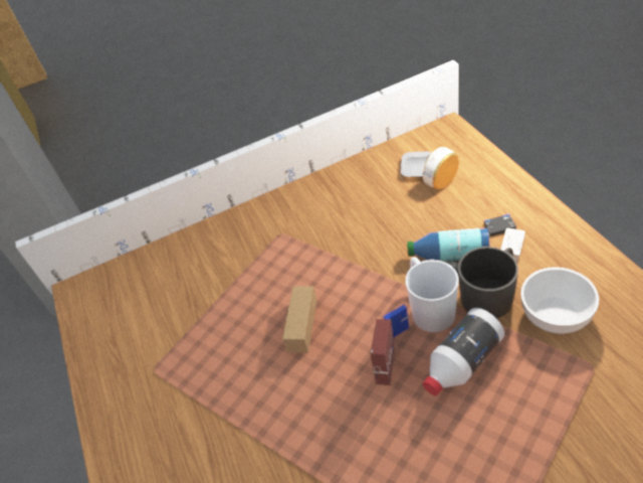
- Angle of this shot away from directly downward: 44°
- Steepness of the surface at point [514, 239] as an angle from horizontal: 0°
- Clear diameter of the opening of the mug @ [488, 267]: 93mm
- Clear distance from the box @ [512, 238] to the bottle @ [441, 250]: 21mm
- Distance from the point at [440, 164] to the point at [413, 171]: 110mm
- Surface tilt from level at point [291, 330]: 0°
